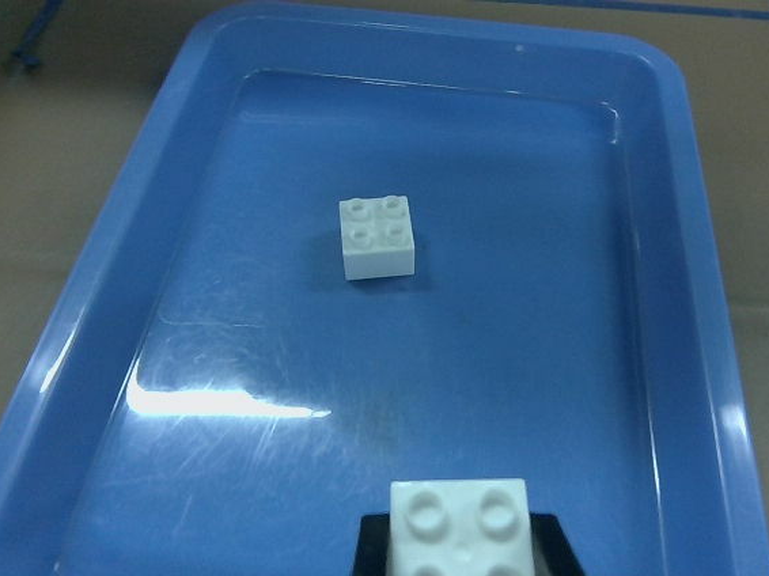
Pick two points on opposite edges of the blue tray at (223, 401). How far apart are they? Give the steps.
Real size ≈ 26.9 cm
Opposite edges: (43, 334), (724, 301)
Apparent size = √((724 - 43)² + (334 - 301)²) = 682 px
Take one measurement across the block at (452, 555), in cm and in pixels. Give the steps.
Real size ≈ 3.1 cm
Opposite edges: (389, 557), (532, 554)
Apparent size = √((532 - 389)² + (557 - 554)²) = 143 px
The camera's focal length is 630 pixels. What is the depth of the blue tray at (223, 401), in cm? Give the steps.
Distance from the camera = focal length · real size / apparent size = 630 · 26.9 / 682 = 24.8 cm
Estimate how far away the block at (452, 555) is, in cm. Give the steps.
Distance from the camera = focal length · real size / apparent size = 630 · 3.1 / 143 = 13.7 cm
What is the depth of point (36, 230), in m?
0.309
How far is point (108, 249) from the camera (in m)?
0.266
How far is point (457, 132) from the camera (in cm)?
35.2
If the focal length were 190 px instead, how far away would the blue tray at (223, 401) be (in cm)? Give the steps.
Distance from the camera = focal length · real size / apparent size = 190 · 26.9 / 682 = 7.5 cm
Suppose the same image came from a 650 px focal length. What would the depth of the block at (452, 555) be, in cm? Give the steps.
Distance from the camera = focal length · real size / apparent size = 650 · 3.1 / 143 = 14.1 cm
